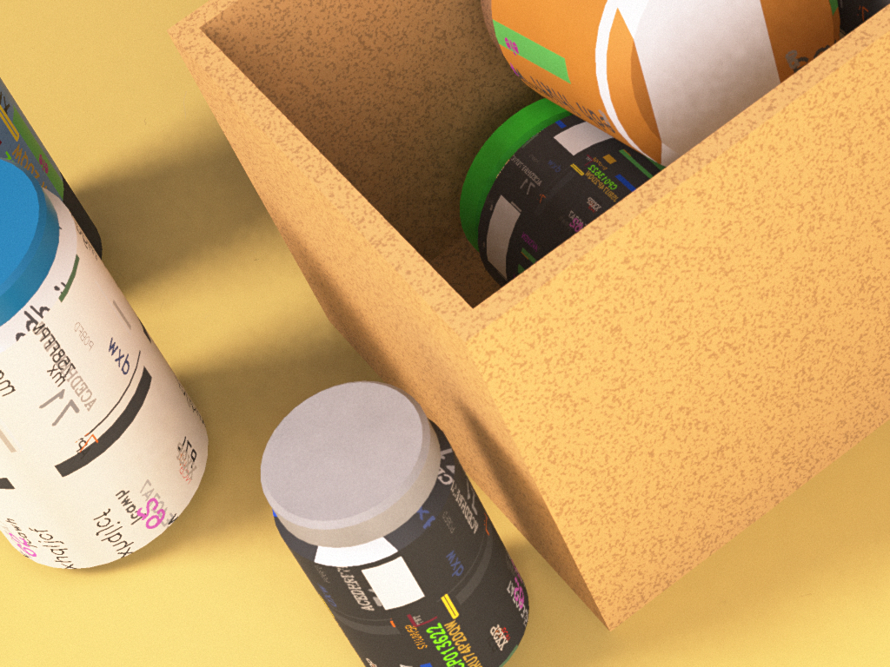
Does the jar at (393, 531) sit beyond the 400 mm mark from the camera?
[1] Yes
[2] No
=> 1
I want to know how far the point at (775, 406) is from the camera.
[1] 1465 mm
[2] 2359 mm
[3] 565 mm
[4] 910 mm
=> 4
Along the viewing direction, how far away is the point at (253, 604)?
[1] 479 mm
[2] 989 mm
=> 2
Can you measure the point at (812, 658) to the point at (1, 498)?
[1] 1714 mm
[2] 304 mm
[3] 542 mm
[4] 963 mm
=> 2
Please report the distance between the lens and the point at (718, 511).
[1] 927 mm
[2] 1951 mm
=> 1
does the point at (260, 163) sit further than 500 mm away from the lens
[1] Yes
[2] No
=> 1
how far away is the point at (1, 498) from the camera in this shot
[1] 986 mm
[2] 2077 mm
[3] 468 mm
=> 1
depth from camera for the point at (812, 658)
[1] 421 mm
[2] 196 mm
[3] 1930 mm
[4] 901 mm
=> 4
